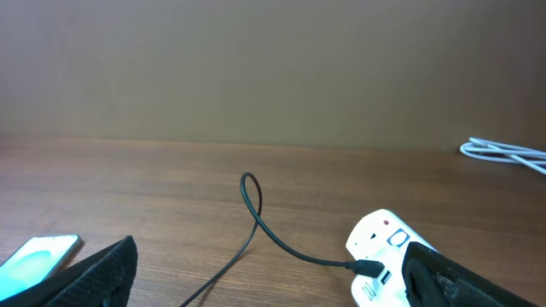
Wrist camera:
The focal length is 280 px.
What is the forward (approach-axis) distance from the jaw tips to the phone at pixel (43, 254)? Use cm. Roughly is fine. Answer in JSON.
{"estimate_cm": 18}
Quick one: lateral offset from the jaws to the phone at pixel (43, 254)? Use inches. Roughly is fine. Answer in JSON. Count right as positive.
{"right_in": -11}
